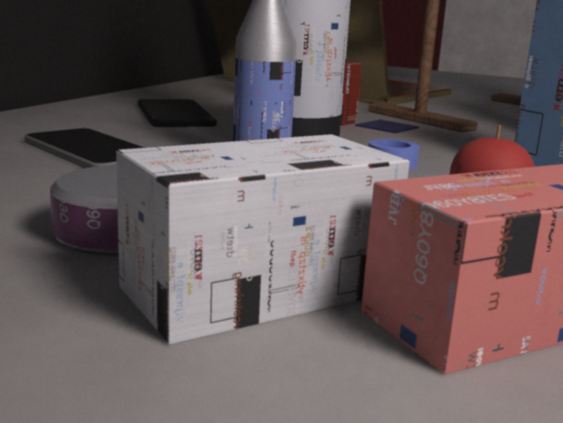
the phone at <175, 113> further from lens than the point at <374, 287>
yes

Give me the range from the camera to the tile at <387, 126>. Use a full sentence.
The photo places the tile at <387, 126> at a depth of 82.5 cm.

At what distance from the camera does the box at <245, 230> appear? Use a full sentence.
Relative to the camera, the box at <245, 230> sits at a depth of 29.7 cm.

Looking at this photo, what's the depth of the point at <528, 361>? Use a full sentence.
Relative to the camera, the point at <528, 361> sits at a depth of 29.7 cm.

I'm trying to tell which is farther from the camera, the point at <60, 189> or the point at <495, 198>. Use a full sentence.
Of the point at <60, 189> and the point at <495, 198>, the one with the larger depth is the point at <60, 189>.

Say how far the box at <245, 230> is from the tile at <387, 126>. Use a full sentence.
The distance from the box at <245, 230> to the tile at <387, 126> is 56.0 cm.

